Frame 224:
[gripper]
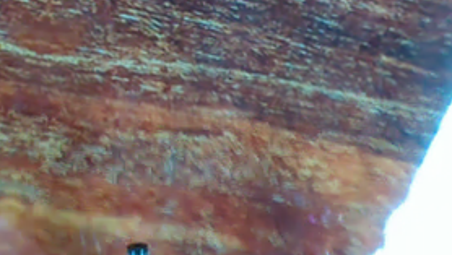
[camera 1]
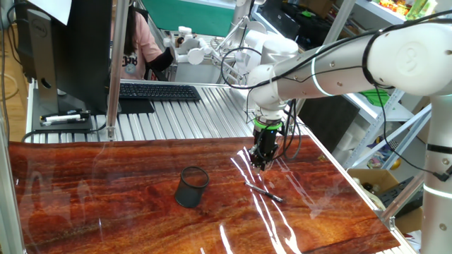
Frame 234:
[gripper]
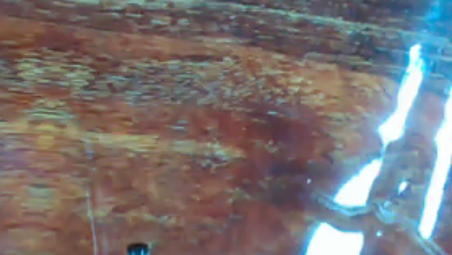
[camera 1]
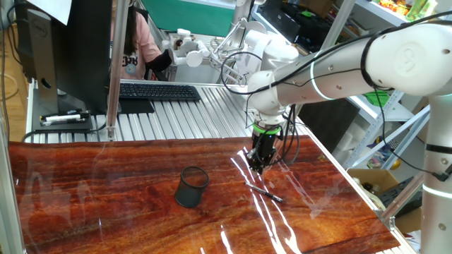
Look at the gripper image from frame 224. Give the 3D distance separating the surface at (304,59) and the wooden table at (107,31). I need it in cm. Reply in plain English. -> About 7.8 cm apart.
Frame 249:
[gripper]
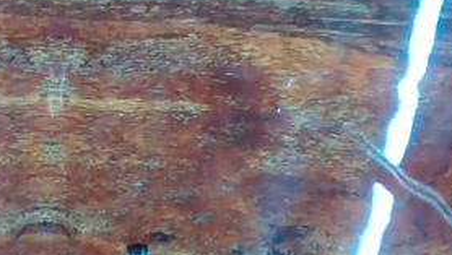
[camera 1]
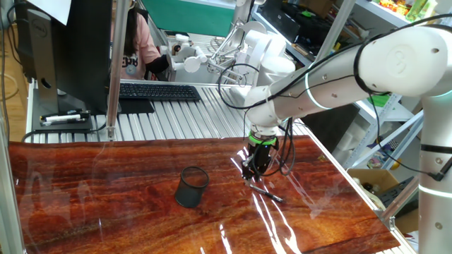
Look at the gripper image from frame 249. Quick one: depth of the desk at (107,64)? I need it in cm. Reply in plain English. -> 42.2 cm from the camera.
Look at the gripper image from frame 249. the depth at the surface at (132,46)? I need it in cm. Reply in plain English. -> 42.3 cm or so.
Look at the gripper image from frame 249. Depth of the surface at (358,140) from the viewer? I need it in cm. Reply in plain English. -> Somewhere near 49.8 cm.
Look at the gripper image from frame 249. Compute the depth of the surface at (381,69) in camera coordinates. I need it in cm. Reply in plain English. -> 48.3 cm.
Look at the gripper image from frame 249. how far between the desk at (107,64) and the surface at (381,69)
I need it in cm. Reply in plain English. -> 17.7 cm
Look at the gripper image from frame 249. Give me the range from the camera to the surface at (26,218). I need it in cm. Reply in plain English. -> Estimated at 44.2 cm.
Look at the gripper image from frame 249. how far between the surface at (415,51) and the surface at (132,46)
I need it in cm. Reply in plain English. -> 18.5 cm
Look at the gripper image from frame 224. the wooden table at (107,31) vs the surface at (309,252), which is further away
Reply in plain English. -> The surface at (309,252) sits farther back.
